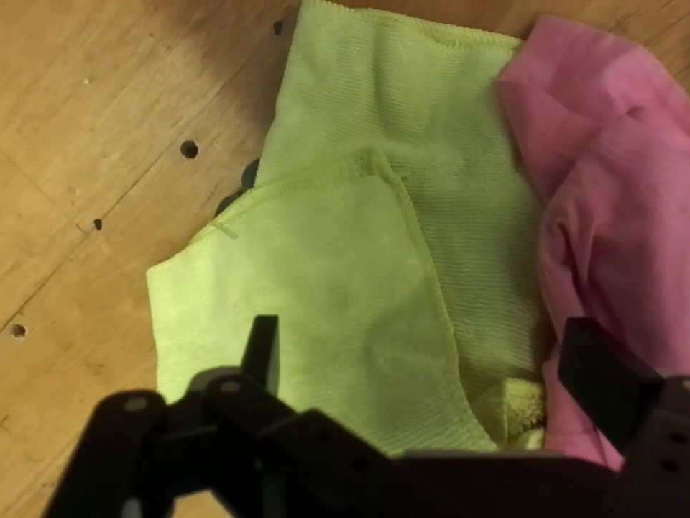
**Quick one: depth of the yellow-green cloth at (350, 273)?**
The distance between the lens and the yellow-green cloth at (350, 273) is 8.9 inches.

**closer one? the spot at (476, 270) / the spot at (601, 448)**
In the depth comparison of the spot at (476, 270) and the spot at (601, 448), the closer one is the spot at (601, 448).

**depth from camera for the pink cloth at (645, 195)**
The depth of the pink cloth at (645, 195) is 7.0 inches.

**What's the distance to the spot at (518, 350) from the camera position?**
The camera depth at the spot at (518, 350) is 7.6 inches.

**Is the spot at (474, 162) in excess of 5 inches from the lens? Write 1 for yes and 0 for no.**
1

**Range to the spot at (512, 70)?**
The camera depth at the spot at (512, 70) is 9.1 inches.

**What's the camera depth reading for the spot at (223, 228)?**
The image puts the spot at (223, 228) at a depth of 9.9 inches.

**Camera-to-spot at (269, 99) range?**
The spot at (269, 99) is at a depth of 10.7 inches.

